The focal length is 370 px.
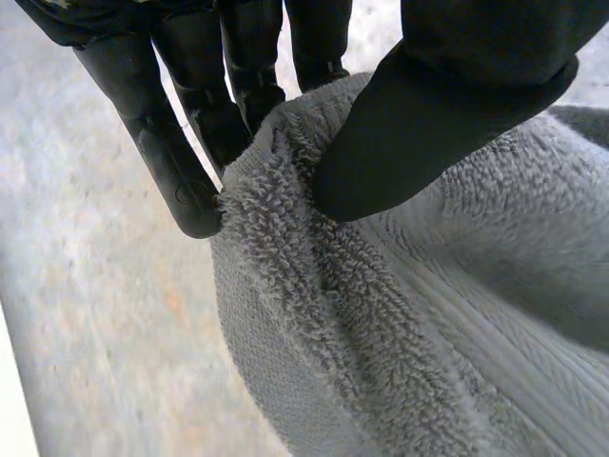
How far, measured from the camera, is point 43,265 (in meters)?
0.544

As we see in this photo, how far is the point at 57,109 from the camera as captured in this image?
607 millimetres

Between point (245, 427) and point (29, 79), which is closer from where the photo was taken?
point (245, 427)

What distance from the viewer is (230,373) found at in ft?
1.686

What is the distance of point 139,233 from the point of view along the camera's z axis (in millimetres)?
567

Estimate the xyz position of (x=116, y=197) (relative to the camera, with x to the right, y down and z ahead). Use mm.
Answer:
(-293, -53, 577)

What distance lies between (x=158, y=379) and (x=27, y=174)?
37.9cm

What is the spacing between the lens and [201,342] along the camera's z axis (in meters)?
0.528

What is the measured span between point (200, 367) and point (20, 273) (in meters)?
0.299

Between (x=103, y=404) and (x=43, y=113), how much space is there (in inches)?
18.30

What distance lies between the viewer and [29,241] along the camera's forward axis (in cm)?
55.2

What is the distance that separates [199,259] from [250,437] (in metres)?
0.258

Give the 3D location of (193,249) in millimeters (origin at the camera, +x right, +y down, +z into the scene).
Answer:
(-171, 28, 572)

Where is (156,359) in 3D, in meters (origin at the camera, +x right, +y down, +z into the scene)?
(-0.208, 0.179, 0.519)

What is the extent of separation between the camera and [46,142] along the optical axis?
0.590 meters

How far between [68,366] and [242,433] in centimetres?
25.7

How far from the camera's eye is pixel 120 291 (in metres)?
0.543

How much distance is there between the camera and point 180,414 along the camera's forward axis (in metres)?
0.497

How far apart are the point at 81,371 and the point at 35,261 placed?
0.580ft
